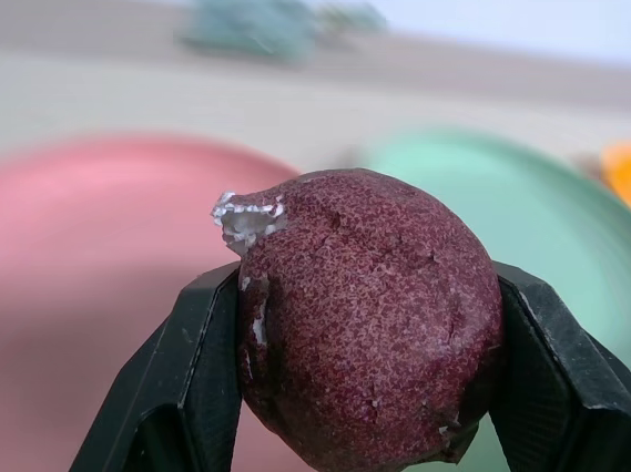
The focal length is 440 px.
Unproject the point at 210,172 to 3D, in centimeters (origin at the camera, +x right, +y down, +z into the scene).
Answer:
(-5.6, -3.4, 23.3)

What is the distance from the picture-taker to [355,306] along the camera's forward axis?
7.0 centimetres

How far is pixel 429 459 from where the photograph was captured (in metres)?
0.073

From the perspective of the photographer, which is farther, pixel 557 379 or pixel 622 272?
pixel 622 272

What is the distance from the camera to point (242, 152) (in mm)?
234

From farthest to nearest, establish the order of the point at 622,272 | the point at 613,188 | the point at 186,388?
1. the point at 613,188
2. the point at 622,272
3. the point at 186,388

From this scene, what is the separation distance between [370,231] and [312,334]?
2.0 cm

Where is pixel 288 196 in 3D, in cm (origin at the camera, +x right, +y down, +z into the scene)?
(-0.5, -0.8, 8.5)

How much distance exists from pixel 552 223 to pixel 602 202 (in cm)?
4.2

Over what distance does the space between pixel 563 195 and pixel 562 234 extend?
3.8 centimetres

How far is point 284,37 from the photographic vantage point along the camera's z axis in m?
0.411

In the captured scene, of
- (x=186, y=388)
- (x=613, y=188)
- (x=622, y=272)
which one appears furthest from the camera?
(x=613, y=188)

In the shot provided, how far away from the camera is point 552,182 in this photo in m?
0.309

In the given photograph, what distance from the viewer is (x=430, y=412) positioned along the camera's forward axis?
2.71 inches

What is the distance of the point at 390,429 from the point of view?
67 millimetres

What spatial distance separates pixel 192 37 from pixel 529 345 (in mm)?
415

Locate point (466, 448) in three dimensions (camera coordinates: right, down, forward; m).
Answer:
(0.026, 0.037, 0.077)

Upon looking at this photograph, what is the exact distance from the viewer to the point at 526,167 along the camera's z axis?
31.3 centimetres

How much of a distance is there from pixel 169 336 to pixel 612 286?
268mm

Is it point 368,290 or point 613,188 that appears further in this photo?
point 613,188

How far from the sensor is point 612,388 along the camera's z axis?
0.200ft

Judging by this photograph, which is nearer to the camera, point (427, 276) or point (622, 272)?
point (427, 276)

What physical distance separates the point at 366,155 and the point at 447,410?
253 mm
